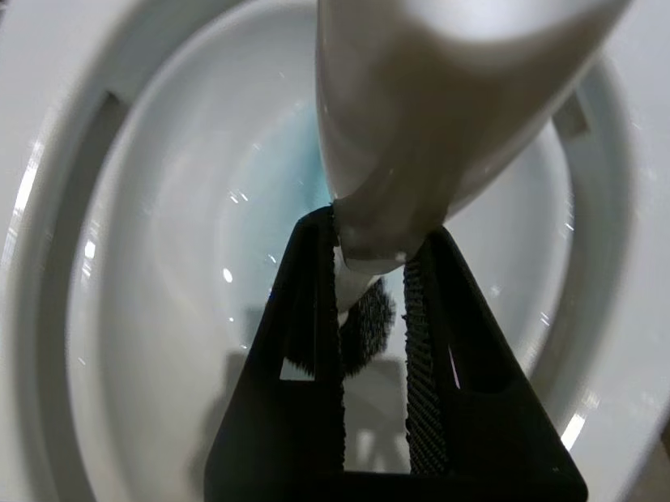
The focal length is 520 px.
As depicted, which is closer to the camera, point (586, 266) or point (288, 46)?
point (586, 266)

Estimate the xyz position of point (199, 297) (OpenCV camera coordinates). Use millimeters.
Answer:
(-96, 33, 369)

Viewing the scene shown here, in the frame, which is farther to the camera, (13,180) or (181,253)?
(181,253)

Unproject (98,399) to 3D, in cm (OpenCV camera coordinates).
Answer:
(-13.6, 8.6, 29.6)

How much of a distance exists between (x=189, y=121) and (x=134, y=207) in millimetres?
67

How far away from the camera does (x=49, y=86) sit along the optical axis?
24.2 centimetres

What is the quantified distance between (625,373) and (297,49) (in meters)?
0.273

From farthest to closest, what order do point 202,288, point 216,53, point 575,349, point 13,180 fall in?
point 202,288, point 216,53, point 575,349, point 13,180

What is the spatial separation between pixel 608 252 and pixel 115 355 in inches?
11.19

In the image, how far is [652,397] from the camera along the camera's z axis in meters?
0.257

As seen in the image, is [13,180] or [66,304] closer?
[13,180]

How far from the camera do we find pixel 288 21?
32.9 cm

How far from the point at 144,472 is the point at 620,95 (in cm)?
33.4

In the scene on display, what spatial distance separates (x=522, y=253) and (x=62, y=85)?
0.909 feet

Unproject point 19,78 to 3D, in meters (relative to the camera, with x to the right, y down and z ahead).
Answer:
(-0.149, -0.082, 0.241)

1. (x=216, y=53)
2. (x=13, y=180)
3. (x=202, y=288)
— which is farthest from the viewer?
(x=202, y=288)

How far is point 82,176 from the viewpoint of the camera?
0.904 feet

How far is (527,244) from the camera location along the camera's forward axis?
33.5cm

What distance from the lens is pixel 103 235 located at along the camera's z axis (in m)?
0.303

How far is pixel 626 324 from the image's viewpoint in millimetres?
260

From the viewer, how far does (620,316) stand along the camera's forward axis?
260 mm

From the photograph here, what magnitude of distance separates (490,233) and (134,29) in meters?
0.250

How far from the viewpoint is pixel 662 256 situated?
0.862 feet
